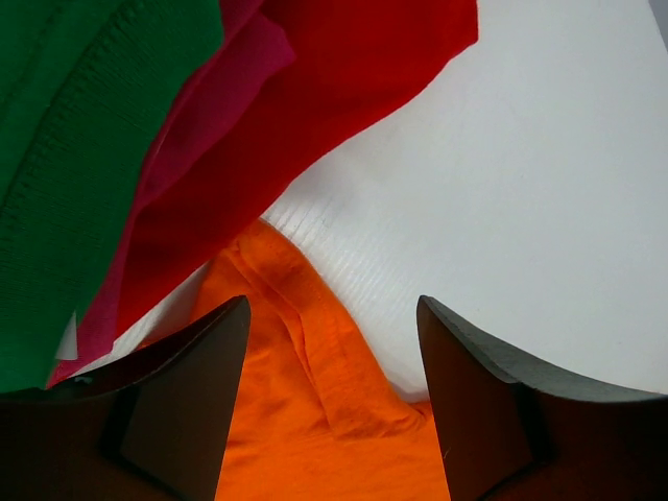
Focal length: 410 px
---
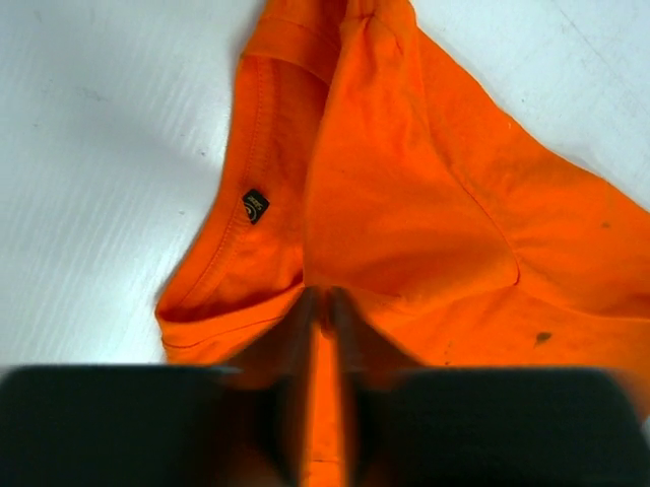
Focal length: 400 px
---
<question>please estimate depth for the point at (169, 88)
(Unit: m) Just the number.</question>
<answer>0.187</answer>
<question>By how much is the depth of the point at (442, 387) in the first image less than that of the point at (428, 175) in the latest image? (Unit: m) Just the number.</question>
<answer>0.112</answer>
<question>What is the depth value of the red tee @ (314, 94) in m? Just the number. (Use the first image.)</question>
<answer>0.140</answer>
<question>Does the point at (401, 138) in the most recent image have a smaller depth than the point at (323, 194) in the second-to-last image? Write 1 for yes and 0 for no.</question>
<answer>0</answer>
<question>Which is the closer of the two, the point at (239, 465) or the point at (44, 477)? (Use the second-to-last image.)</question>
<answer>point at (44, 477)</answer>
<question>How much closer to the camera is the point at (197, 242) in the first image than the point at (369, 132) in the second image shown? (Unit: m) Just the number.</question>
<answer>0.054</answer>
